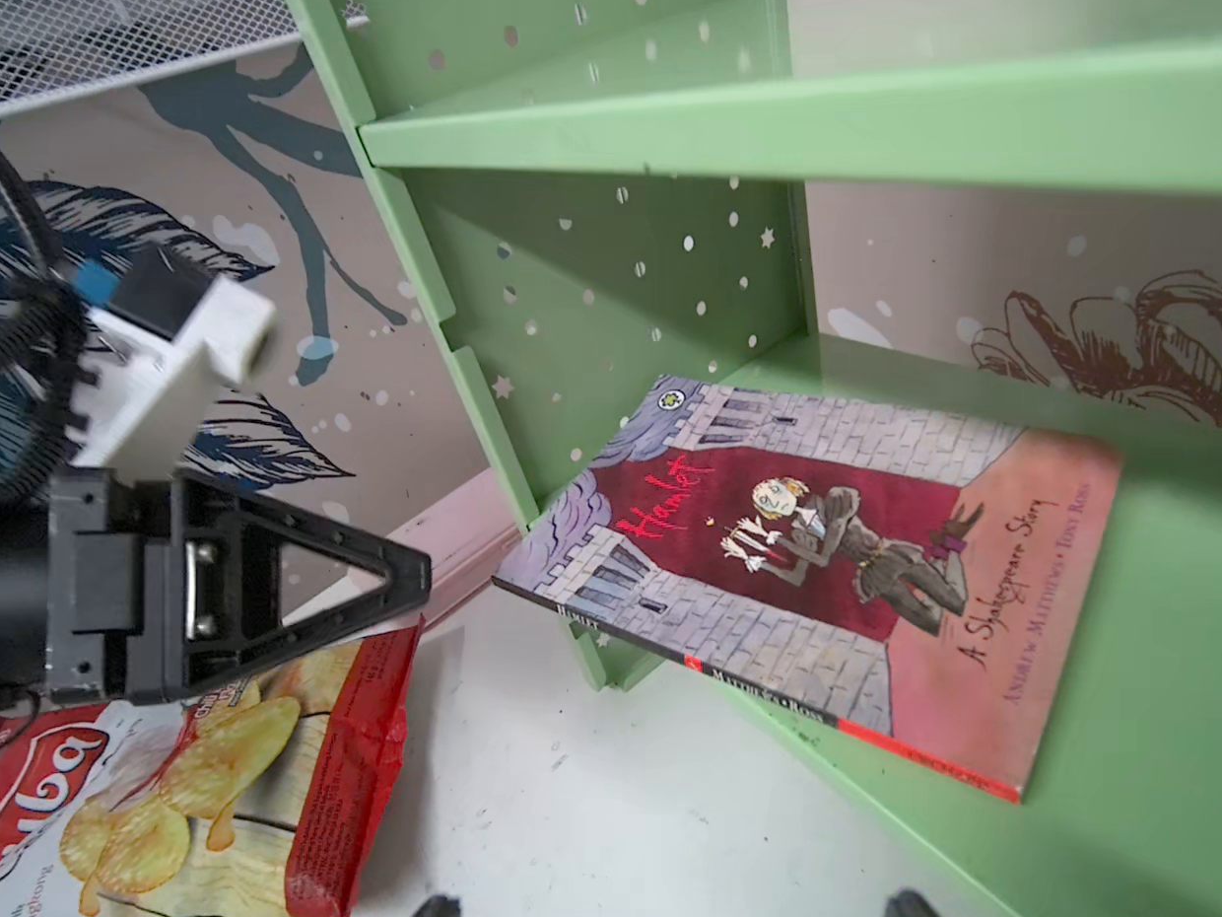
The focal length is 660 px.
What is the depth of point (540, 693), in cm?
39.6
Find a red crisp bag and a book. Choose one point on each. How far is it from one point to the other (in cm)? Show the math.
Red crisp bag: at (135, 818), depth ≈ 32.1 cm
Book: at (845, 551), depth ≈ 22.8 cm
Gap in the image plane ≈ 34.2 cm
Depth gap = 32.1 − 22.8 = 9.3 cm
Total distance = √(gap in the image plane² + depth gap²) = √(34.2² + 9.3²) = 35.4 cm
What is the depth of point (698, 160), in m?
0.105
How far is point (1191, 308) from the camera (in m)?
0.373
